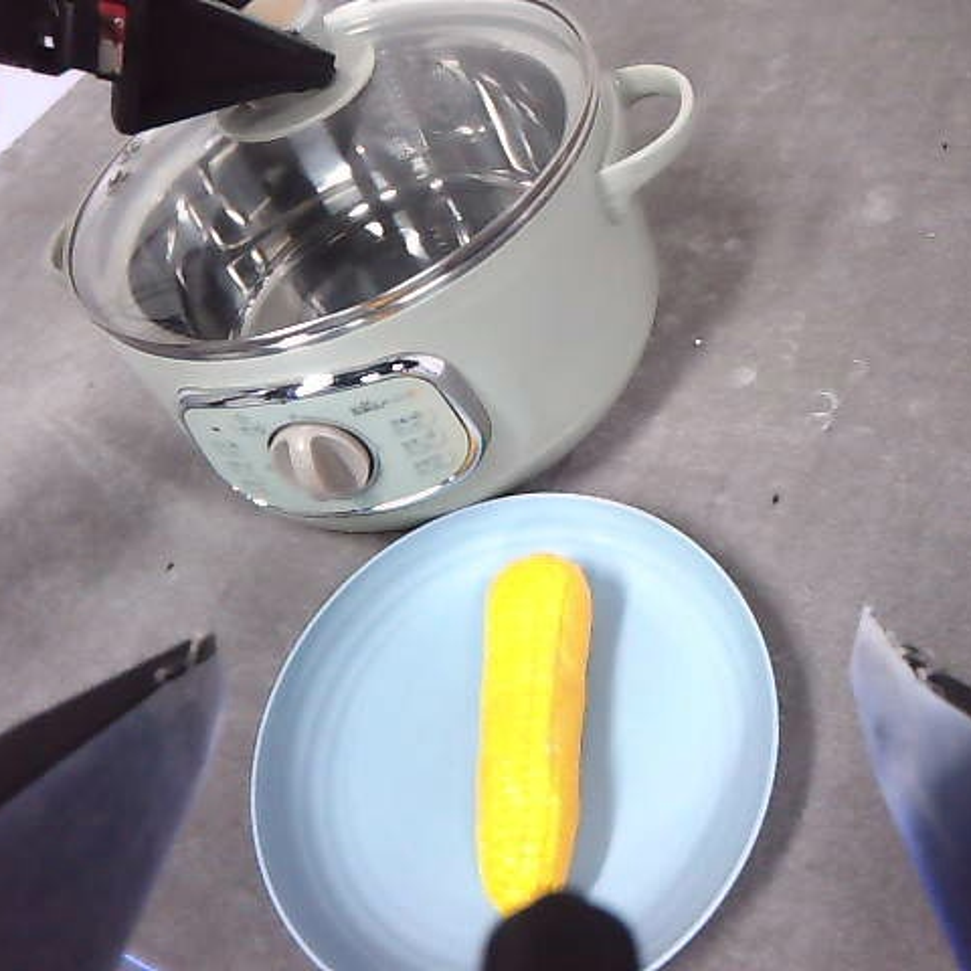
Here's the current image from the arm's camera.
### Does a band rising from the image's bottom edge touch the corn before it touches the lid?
yes

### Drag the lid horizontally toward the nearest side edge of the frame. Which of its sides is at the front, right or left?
left

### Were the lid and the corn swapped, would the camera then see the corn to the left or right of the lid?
left

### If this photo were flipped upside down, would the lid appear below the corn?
yes

